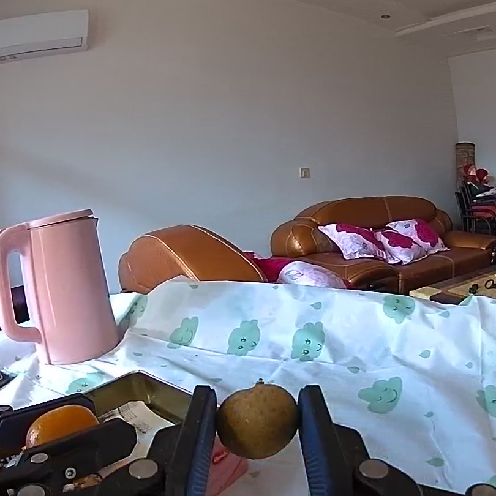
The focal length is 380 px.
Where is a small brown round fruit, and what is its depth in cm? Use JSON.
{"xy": [259, 420], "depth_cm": 10.6}
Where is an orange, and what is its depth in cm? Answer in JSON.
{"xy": [61, 424], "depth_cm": 14.8}
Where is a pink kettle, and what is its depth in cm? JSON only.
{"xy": [60, 289], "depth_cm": 48.8}
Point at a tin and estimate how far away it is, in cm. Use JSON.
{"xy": [139, 390], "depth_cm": 36.7}
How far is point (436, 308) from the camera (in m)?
0.429
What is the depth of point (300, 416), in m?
0.111
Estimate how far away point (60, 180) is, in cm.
214.5
